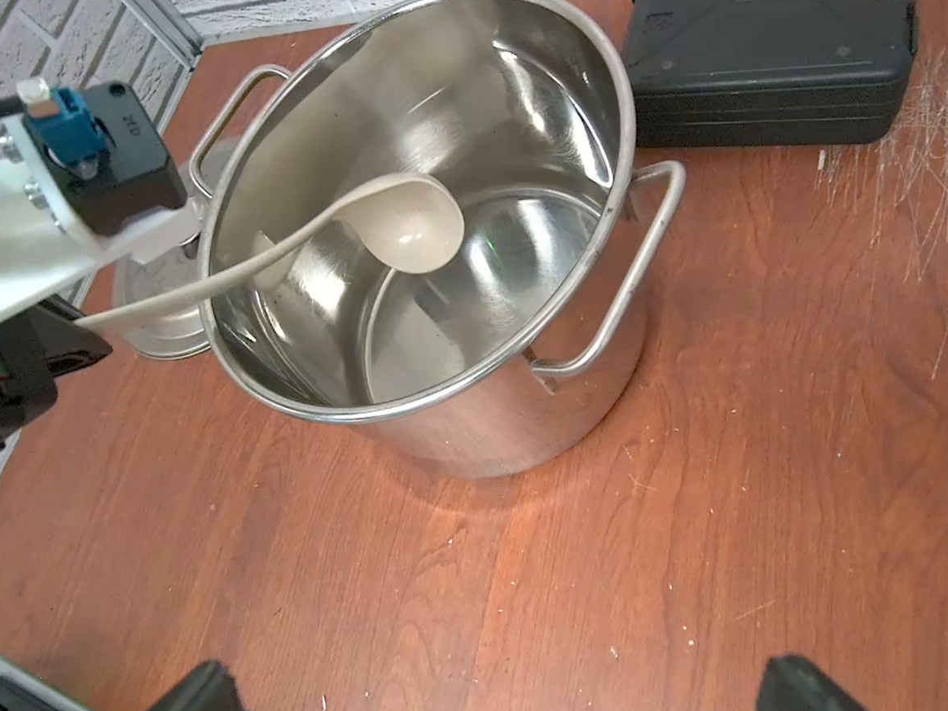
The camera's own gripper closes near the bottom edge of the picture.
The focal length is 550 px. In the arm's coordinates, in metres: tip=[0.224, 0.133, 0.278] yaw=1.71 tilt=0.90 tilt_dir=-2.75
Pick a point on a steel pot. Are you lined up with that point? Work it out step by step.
Steel pot: at (509, 425)
Spot straight below the gripper: (644, 650)
Gap right in the picture ≈ -0.056 m
Gap up in the picture ≈ 0.108 m
Picture right, in the arm's axes = (cos(yaw), sin(yaw)) = (cos(1.71), sin(1.71)) = (-0.139, 0.990)
Picture up, in the arm's axes = (-sin(yaw), cos(yaw)) = (-0.990, -0.139)
Move = gap right × picture right + gap up × picture up = -0.056 × (-0.139, 0.990) + 0.108 × (-0.990, -0.139) = (-0.099, -0.070) m
Target = tip + move = (0.224, 0.133) + (-0.099, -0.070) = (0.125, 0.063) m
Distance to move = √((-0.099)² + (-0.070)²) = 0.121 m
Lined up (within 0.02 m)? 0.121 ≥ 0.02, so no
